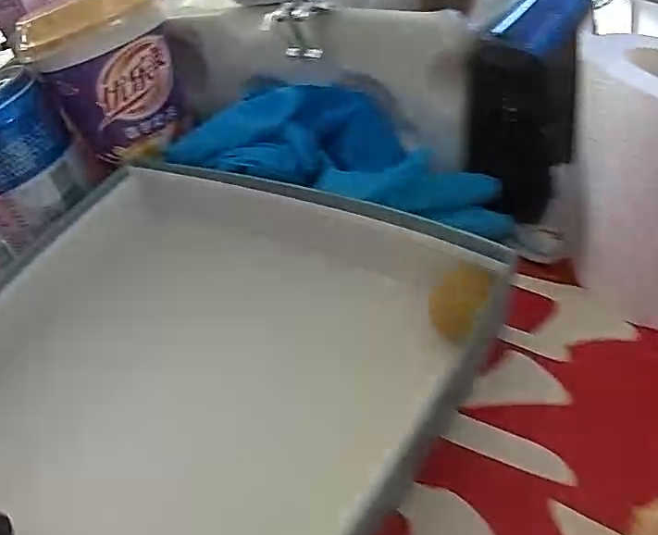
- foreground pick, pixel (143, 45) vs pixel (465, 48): pixel (465, 48)
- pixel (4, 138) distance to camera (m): 0.246
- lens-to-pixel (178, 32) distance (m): 0.301
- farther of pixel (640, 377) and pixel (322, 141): pixel (322, 141)
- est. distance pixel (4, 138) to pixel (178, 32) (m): 0.114
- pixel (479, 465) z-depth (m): 0.177
